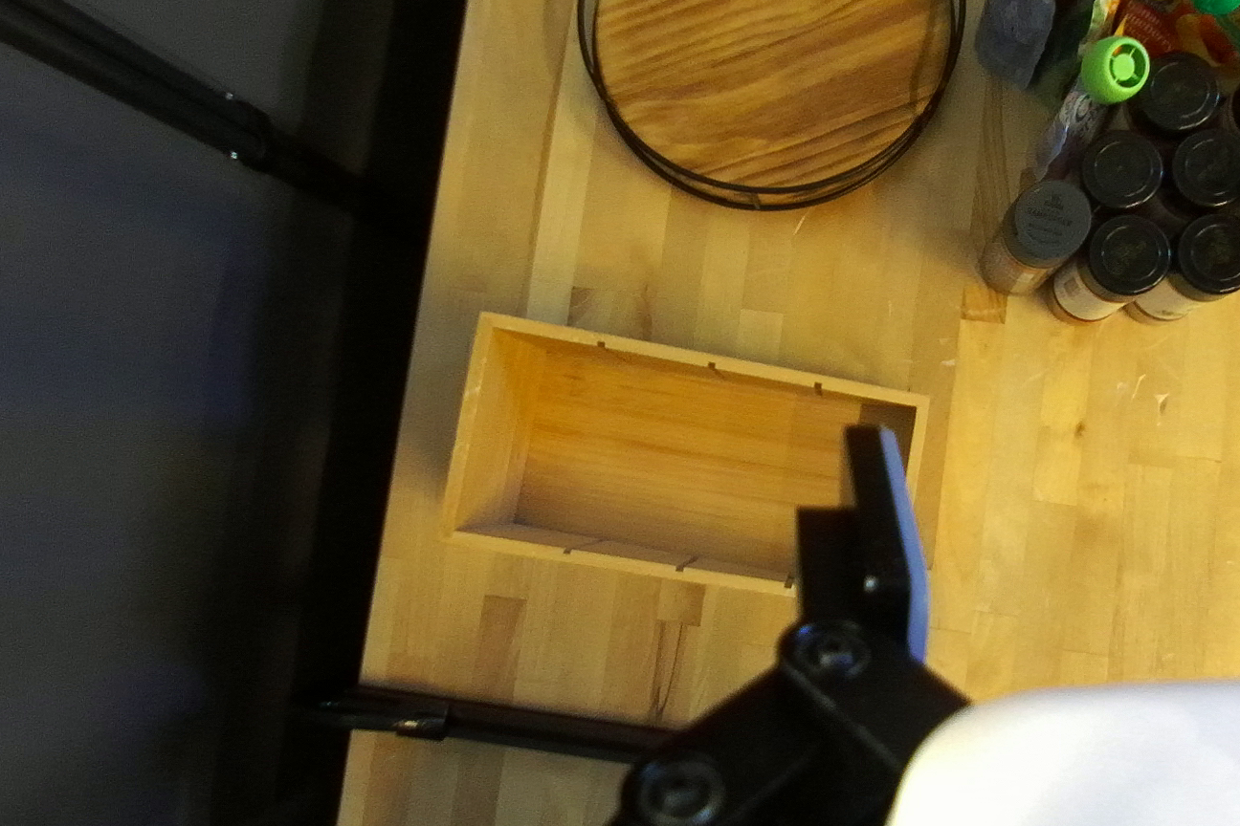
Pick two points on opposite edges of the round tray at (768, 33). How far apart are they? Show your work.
Real size ~ 24.9 cm
Endpoints: (578, 33), (962, 33)
Apparent size = 962 - 578 = 384 px
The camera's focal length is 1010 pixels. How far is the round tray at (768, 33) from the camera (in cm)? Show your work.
Depth = focal length * real size / apparent size = 1010 * 24.9 / 384 = 65.5 cm
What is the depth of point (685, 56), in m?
0.643
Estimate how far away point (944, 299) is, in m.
0.643
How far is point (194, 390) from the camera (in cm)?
68.2
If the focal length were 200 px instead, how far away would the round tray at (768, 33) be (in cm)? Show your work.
Depth = focal length * real size / apparent size = 200 * 24.9 / 384 = 13.0 cm
